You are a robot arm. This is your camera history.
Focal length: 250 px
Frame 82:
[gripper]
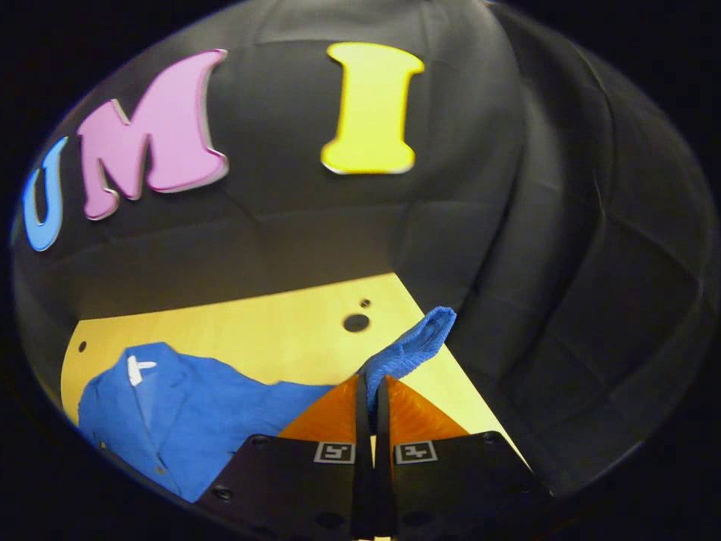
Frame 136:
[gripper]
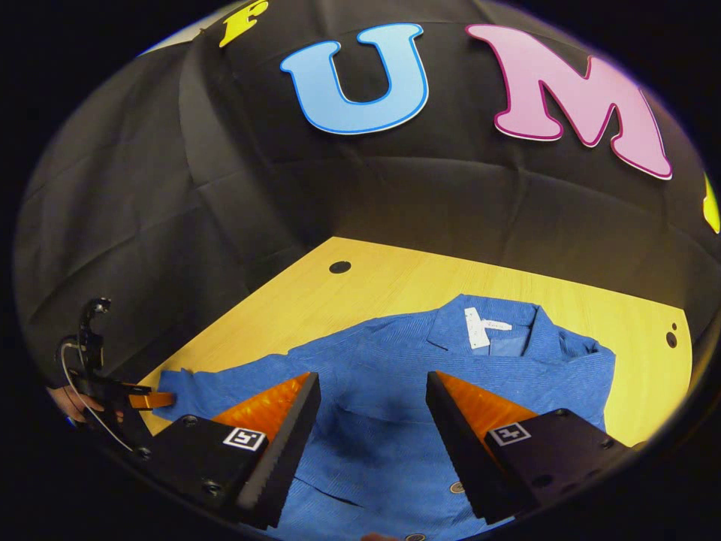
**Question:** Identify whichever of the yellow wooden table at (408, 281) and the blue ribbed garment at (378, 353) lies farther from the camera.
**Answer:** The yellow wooden table.

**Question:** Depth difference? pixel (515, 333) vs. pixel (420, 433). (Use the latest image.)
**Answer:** 11.0 centimetres.

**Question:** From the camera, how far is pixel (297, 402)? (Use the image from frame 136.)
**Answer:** 10.0 centimetres.

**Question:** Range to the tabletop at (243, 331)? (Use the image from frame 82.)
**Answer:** 43.4 centimetres.

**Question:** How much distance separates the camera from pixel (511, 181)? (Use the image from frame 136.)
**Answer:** 34.1 centimetres.

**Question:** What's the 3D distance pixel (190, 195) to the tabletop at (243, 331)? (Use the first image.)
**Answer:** 31.3 centimetres.

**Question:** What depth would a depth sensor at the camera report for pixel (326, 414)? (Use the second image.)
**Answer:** 26.8 centimetres.

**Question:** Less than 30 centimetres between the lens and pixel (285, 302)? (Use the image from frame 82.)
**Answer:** No.

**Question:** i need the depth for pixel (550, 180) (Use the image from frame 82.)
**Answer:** 43.0 centimetres.

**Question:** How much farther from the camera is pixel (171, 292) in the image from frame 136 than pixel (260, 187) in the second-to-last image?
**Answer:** 28.9 centimetres.

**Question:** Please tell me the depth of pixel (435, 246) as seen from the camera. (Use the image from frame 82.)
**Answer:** 57.2 centimetres.

